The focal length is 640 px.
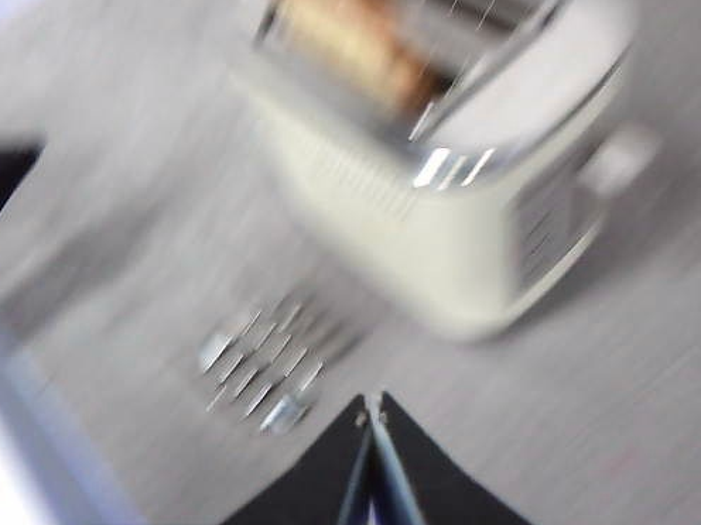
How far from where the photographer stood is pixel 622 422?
1.339 feet

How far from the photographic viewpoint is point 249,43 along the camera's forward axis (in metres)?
0.428

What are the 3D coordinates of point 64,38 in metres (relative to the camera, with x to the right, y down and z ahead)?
(-0.372, -0.291, 0.860)

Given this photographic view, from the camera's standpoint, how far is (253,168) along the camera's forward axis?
63.5cm

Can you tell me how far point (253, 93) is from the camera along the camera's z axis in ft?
1.477

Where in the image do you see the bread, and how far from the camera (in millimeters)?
(346, 28), 397 millimeters

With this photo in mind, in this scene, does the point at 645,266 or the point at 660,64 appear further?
the point at 660,64

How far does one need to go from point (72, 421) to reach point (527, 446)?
1.163 ft

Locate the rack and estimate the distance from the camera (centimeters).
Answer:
(264, 360), 50.6 centimeters

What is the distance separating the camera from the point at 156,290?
576mm

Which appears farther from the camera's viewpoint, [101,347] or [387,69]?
[101,347]

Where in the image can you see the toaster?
(441, 133)

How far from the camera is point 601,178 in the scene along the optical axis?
360mm

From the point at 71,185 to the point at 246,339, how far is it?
304 mm

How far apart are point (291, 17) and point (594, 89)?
0.202 meters

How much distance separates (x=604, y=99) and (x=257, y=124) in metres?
0.398

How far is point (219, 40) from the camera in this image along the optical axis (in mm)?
772

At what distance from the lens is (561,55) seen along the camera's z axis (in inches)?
13.90

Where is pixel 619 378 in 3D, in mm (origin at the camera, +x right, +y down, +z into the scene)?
(183, 79, 425)

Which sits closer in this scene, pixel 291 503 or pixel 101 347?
pixel 291 503
